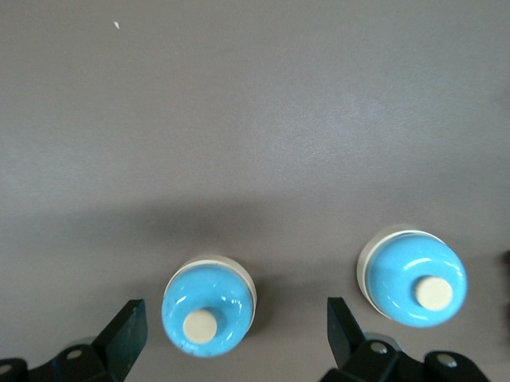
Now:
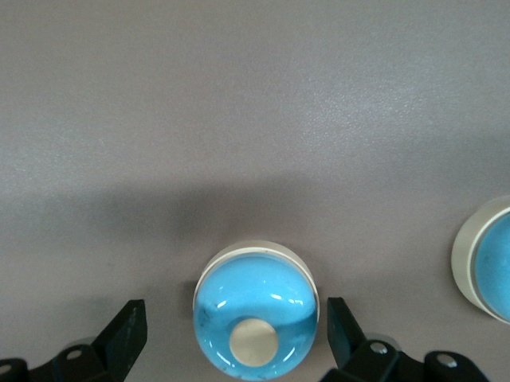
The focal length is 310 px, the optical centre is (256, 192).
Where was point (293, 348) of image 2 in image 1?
[231, 332]
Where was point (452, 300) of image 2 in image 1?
[357, 302]
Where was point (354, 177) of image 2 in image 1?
[284, 210]
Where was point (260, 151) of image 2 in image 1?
[216, 189]
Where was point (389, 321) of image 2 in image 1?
[311, 317]
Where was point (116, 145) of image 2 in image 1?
[110, 181]
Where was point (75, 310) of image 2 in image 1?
[75, 304]
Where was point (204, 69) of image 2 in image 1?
[176, 128]
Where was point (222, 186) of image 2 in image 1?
[188, 214]
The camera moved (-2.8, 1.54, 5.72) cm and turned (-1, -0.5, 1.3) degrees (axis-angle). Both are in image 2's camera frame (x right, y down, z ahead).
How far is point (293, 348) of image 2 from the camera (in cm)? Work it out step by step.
Match in image 1: (231, 332)
Lens distortion: small
Without the rotation = (231, 332) rotated by (1, 0.5, -1.3) degrees = (237, 326)
Shift in x = 237 - 293 = -56 px
Pixels from centre = 237 - 256 = -19 px
Depth = (focal length × move right - pixels from centre × move ahead) / shift = (310 × (-2.8) - (-19) × 5.72) / (-56) = (-868 - (-108.68)) / (-56) = -759.32 / (-56) = 13.6 cm
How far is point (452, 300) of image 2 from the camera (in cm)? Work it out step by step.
Match in image 1: (357, 302)
Lens distortion: small
Without the rotation = (357, 302) rotated by (1, 0.5, -1.3) degrees = (362, 294)
Shift in x = 362 - 452 = -90 px
Pixels from centre = 362 - 256 = 106 px
Depth = (focal length × move right - pixels from centre × move ahead) / shift = (310 × (-2.8) - 106 × 5.72) / (-90) = (-868 - 606.32) / (-90) = -1474.32 / (-90) = 16.4 cm
